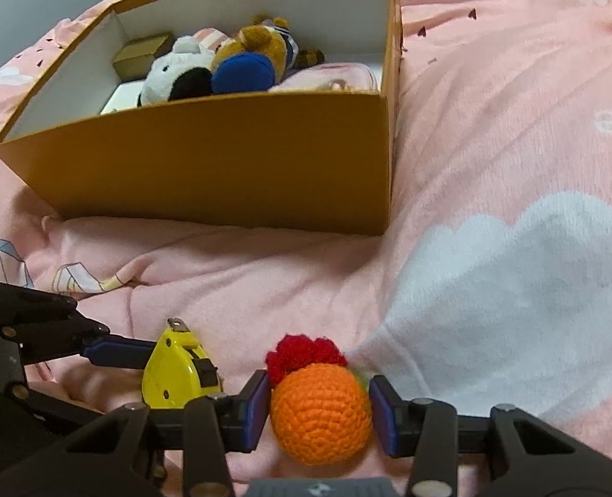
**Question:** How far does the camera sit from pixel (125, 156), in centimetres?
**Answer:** Roughly 21.5 centimetres

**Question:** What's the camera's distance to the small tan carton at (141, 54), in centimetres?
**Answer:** Roughly 33.1 centimetres

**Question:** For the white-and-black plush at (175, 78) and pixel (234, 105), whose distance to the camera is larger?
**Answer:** The white-and-black plush at (175, 78)

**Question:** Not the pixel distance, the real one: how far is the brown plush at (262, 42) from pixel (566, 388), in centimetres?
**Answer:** Roughly 28.7 centimetres

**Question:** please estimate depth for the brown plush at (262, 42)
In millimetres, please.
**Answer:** Roughly 260 millimetres

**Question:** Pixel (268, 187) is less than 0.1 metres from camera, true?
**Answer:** No

